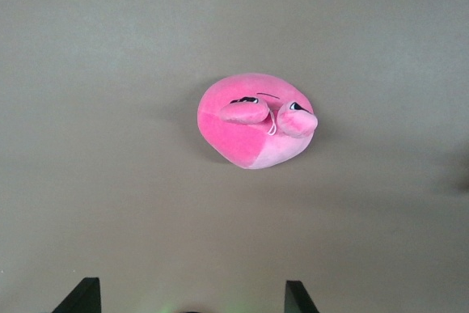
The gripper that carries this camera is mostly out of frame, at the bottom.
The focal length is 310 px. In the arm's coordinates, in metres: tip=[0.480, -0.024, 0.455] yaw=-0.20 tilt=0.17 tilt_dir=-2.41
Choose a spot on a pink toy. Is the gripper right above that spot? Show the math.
Pink toy: pixel (255, 117)
Spot straight below the gripper: (231, 162)
Error right in the image: about 0.040 m
Error up in the image: about 0.086 m
Image right, in the arm's axes = (cos(yaw), sin(yaw)) = (cos(-0.20), sin(-0.20)) = (0.980, -0.199)
Image up, in the arm's axes = (-sin(yaw), cos(yaw)) = (0.199, 0.980)
Move = error right * image right + error up * image up = 0.040 * (0.980, -0.199) + 0.086 * (0.199, 0.980) = (0.056, 0.076) m
Target = tip + move = (0.480, -0.024) + (0.056, 0.076) = (0.536, 0.052) m
Distance to move = sqrt(0.056^2 + 0.076^2) = 0.094 m
Lined up (within 0.02 m)? 0.094 >= 0.02, so no
